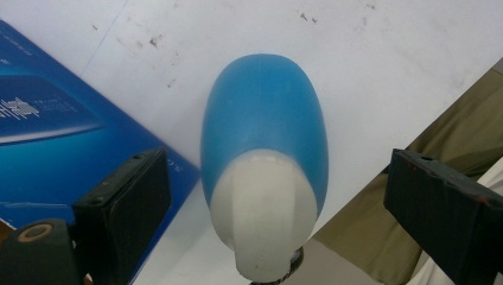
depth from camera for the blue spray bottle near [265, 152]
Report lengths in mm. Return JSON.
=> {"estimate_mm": 79}
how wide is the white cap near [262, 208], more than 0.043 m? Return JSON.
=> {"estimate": false}
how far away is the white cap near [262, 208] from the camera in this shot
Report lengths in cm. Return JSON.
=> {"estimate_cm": 6.6}
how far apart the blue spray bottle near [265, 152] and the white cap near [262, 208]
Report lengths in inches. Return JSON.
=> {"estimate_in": 0.7}
